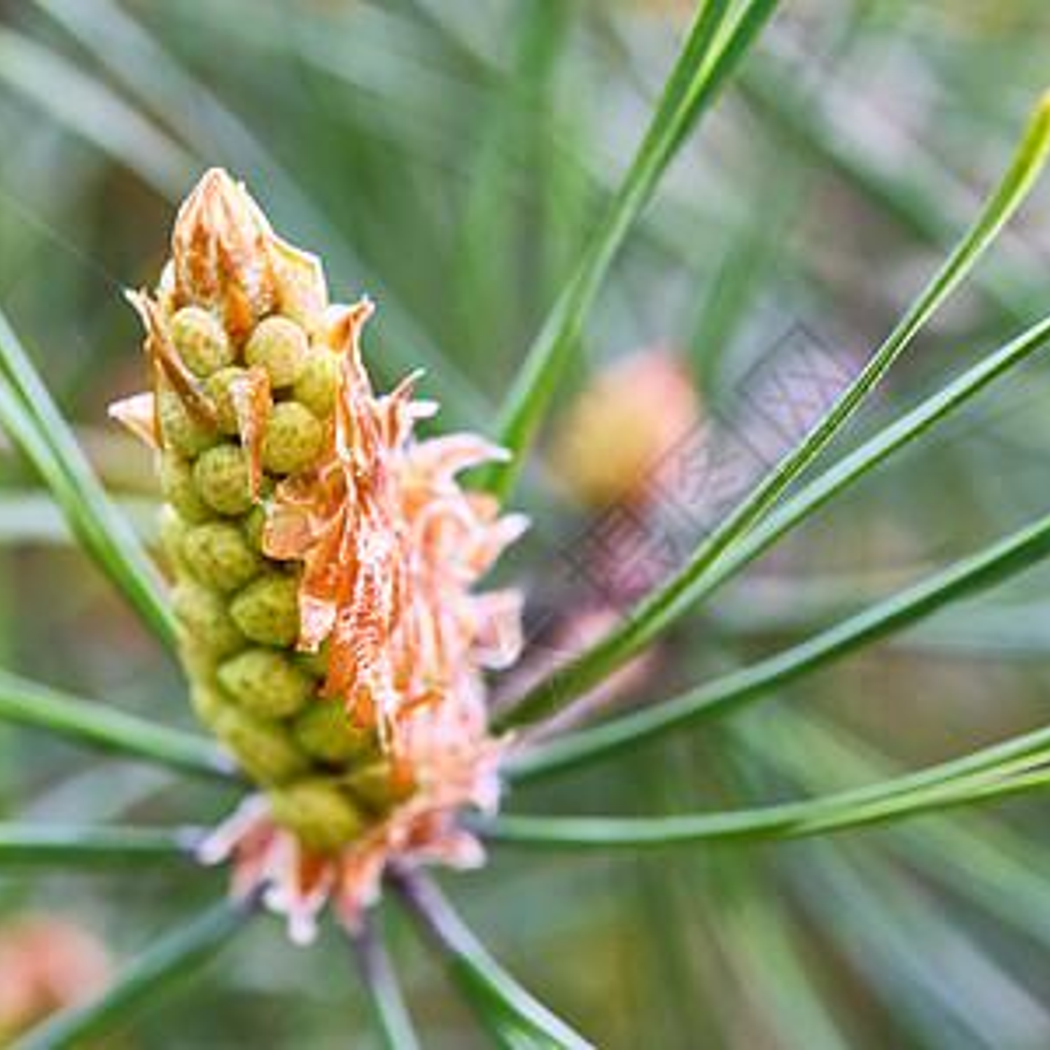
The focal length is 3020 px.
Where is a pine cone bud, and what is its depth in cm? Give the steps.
Position in the image: (316, 565)
Edges: (218, 173), (372, 894)
Size in pixels = √((372 − 218)² + (894 − 173)²) = 737 px
Physical size ≈ 3.3 cm
Distance from the camera = focal length × physical size ÷ size in pixels = 3020 × 3.3 ÷ 737 = 13.5 cm
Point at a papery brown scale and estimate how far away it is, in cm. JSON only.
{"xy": [253, 418], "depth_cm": 12.7}
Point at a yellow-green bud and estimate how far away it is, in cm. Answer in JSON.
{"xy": [316, 813], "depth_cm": 14.6}
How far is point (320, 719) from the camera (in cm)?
14.2
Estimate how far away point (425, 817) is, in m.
0.152
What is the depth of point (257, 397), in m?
0.127
